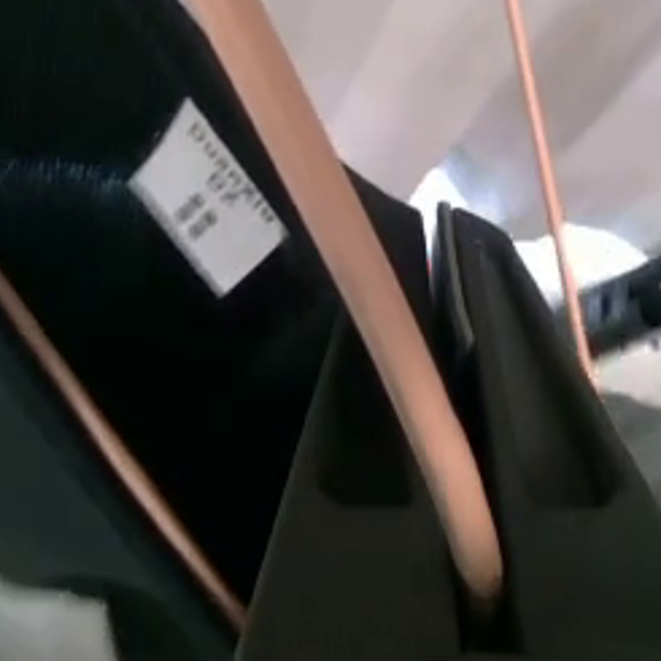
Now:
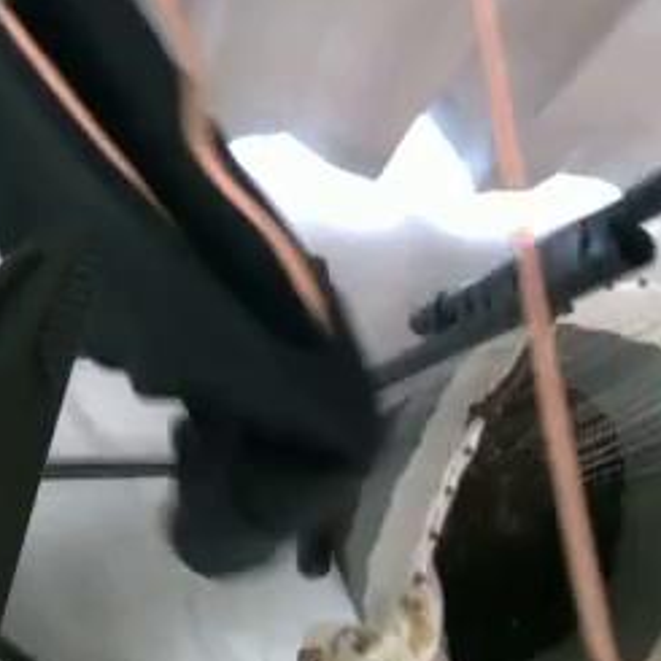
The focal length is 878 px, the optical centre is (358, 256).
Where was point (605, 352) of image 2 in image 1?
[620, 414]
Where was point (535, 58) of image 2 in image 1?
[548, 119]
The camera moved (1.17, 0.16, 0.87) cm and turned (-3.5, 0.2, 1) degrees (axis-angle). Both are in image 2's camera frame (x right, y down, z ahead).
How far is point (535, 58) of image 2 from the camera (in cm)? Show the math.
Same point in image 1: (548, 119)
Lens distortion: small
Corrected for the turn = (548, 119) rotated by (3.5, -0.2, -1) degrees = (544, 60)
Disparity in x = 544 - 535 = 9 px, too small to triangulate
Depth ≈ 102.2 cm
